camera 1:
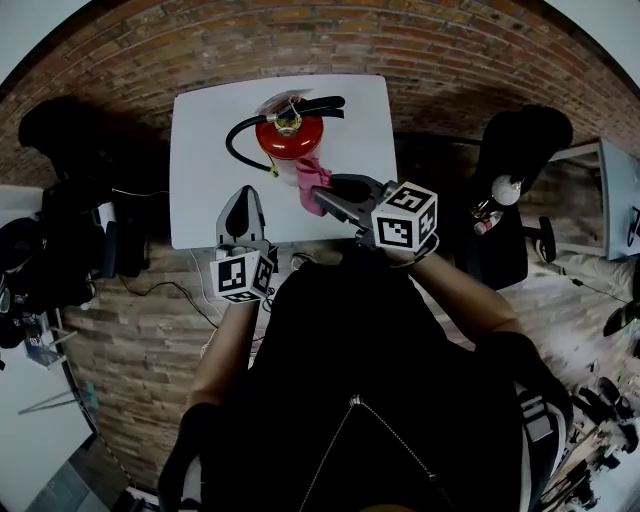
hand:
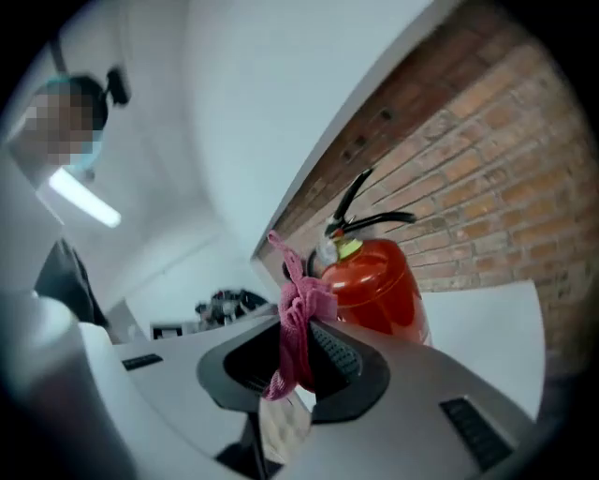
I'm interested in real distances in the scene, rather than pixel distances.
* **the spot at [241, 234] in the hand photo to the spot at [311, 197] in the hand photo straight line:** 139 cm
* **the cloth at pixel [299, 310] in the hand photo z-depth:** 10 cm
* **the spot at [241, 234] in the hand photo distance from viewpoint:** 183 cm
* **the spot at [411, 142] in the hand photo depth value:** 28 cm
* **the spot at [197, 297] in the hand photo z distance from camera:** 194 cm
